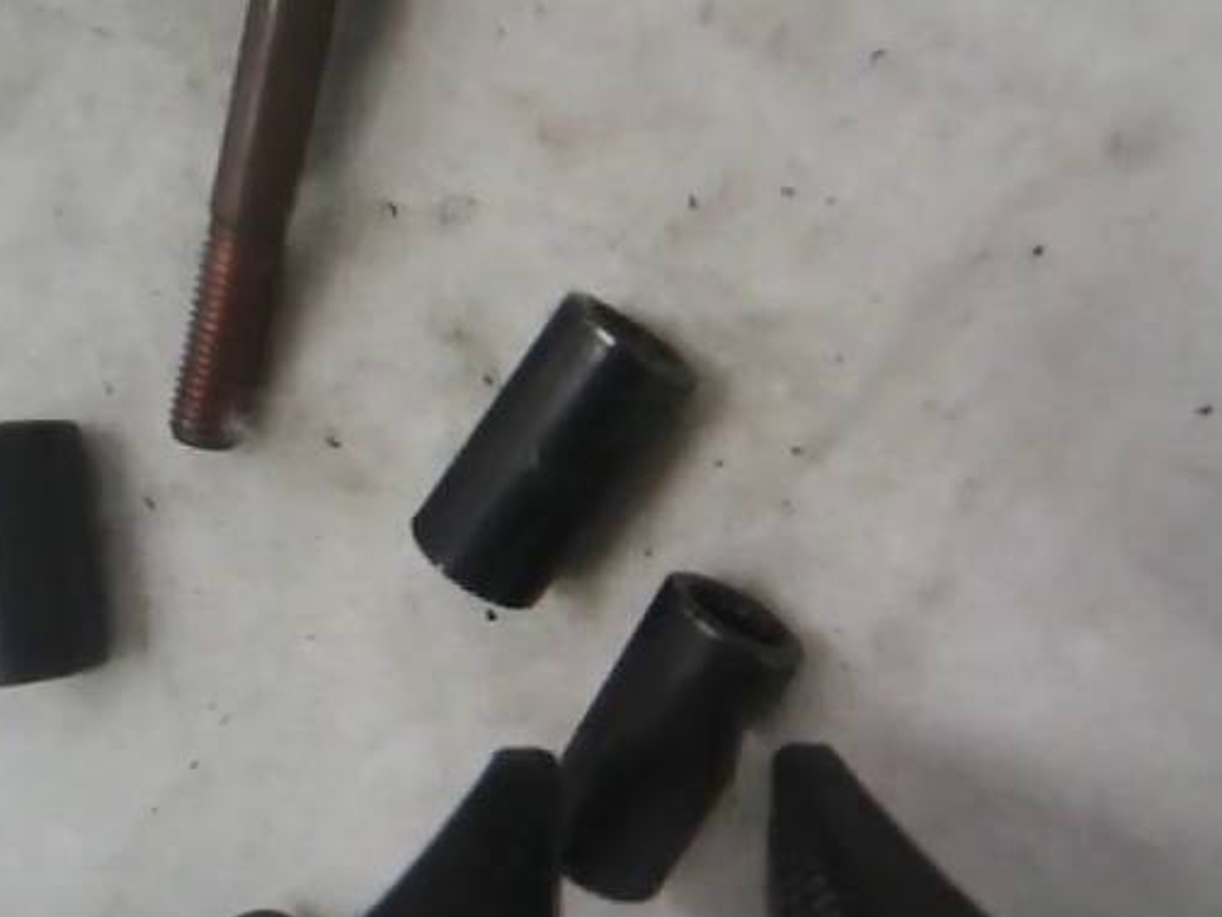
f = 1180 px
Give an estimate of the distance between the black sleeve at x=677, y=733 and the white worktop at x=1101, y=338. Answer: 2.4 inches
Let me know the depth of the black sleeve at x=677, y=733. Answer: 4.9 inches
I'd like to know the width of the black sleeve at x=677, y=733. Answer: 0.7 inches
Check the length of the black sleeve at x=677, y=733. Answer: 1.4 inches
